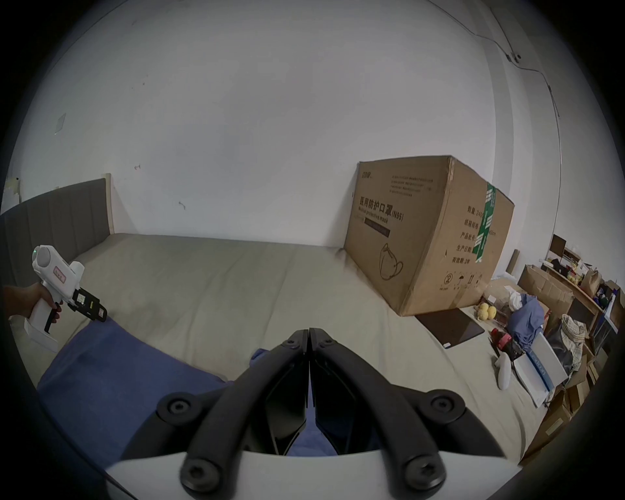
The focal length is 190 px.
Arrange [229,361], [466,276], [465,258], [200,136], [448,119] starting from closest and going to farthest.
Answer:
[229,361]
[465,258]
[466,276]
[200,136]
[448,119]

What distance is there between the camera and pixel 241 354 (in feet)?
1.030

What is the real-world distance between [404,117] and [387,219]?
74.1 centimetres

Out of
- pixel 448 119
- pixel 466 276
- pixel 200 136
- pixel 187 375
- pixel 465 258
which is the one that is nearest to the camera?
pixel 187 375

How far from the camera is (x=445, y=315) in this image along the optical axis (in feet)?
1.721

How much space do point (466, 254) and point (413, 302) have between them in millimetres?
244

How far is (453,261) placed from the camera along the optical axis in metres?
0.464

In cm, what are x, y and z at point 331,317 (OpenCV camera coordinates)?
(5.0, 17.9, 46.9)

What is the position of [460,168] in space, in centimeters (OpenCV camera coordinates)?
(39.0, -21.7, 35.6)

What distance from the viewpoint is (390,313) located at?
517 mm

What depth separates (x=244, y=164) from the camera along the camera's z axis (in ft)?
2.600

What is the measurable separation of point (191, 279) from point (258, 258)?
0.285 m

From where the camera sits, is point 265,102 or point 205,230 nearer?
point 265,102

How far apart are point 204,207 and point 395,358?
0.997 metres

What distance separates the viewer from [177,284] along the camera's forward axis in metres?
0.465

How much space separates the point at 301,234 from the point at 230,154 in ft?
1.804

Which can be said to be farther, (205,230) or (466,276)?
(205,230)

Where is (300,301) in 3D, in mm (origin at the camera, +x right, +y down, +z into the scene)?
(-33, 146, 516)

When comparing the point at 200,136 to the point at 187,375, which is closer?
the point at 187,375

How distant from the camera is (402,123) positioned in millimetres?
828

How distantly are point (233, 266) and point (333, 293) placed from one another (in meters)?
0.370

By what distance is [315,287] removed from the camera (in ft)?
1.973

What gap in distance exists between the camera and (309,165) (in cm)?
85.5
